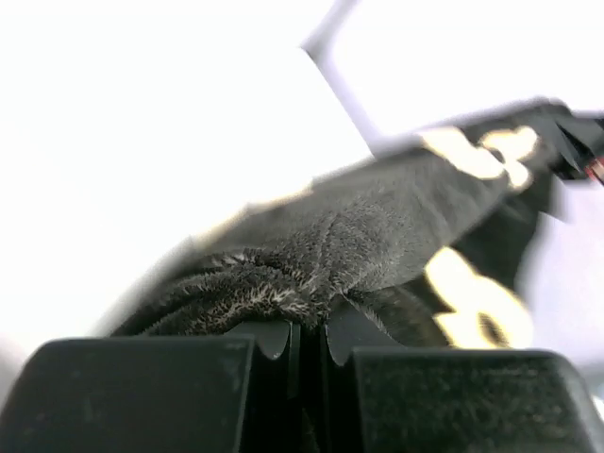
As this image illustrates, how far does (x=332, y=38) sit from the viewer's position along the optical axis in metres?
0.990

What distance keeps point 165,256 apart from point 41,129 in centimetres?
25.0

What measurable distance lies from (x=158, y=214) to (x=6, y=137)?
216 mm

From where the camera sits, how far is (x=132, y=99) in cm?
62.3

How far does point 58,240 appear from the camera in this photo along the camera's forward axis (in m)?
0.465

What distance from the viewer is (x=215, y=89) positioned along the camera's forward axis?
73.8 centimetres

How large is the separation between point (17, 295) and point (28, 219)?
99 millimetres

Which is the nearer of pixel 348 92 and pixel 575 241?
pixel 575 241

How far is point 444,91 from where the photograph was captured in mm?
851

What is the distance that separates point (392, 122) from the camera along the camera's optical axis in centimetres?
97.0

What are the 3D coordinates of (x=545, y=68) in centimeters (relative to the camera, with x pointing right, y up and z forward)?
(45.7, 30.3, 69.6)

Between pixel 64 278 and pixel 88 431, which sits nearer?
pixel 88 431

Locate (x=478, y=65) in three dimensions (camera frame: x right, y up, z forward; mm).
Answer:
(367, 347, 783)

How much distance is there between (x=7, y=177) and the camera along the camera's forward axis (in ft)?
1.531

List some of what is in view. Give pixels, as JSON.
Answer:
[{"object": "fuzzy black cloth", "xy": [377, 236]}]

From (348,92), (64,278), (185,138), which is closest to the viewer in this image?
(64,278)

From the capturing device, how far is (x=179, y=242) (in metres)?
0.550

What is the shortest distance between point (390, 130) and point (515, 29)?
34.9cm
